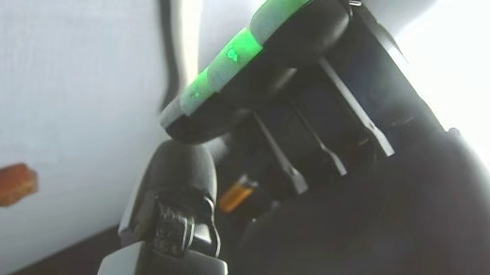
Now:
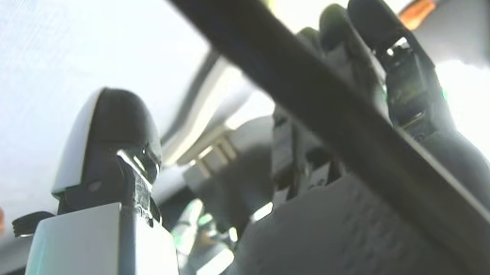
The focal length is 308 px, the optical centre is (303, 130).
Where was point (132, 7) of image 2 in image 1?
out of view
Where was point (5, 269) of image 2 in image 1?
[83, 235]
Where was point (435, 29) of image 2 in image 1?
out of view
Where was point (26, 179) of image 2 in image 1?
[42, 140]
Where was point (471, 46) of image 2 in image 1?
out of view
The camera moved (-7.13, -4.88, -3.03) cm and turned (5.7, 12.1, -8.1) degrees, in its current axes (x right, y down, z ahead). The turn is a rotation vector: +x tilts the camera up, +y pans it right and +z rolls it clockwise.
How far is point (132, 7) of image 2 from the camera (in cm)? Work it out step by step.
Match in image 1: out of view, so can't triangulate
Depth by eye ≈ 16.9 cm
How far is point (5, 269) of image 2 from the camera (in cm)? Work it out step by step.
Match in image 1: (83, 235)
Lens distortion: too large to triangulate
Depth by eye ≈ 51.4 cm
